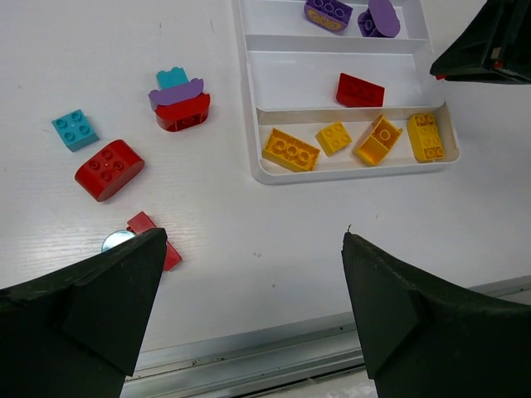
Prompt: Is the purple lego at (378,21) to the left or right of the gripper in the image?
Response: right

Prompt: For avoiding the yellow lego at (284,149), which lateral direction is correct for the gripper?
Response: left

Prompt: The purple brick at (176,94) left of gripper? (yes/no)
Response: yes

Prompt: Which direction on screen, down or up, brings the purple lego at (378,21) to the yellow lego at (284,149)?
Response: down

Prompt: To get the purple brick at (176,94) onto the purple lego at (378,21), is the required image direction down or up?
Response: up

